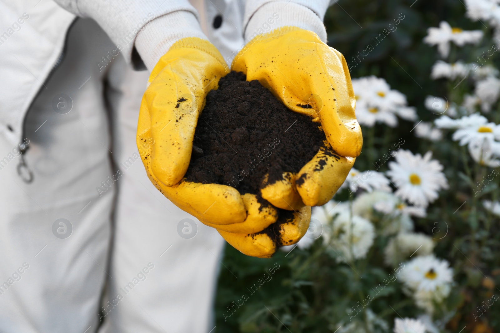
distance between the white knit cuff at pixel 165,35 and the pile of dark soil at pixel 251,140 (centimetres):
14.9
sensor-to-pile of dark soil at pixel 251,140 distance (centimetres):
44.7
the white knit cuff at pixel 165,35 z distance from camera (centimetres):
50.0
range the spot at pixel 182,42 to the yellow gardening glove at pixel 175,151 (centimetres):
13.8
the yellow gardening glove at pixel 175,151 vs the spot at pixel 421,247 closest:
yellow gardening glove at pixel 175,151
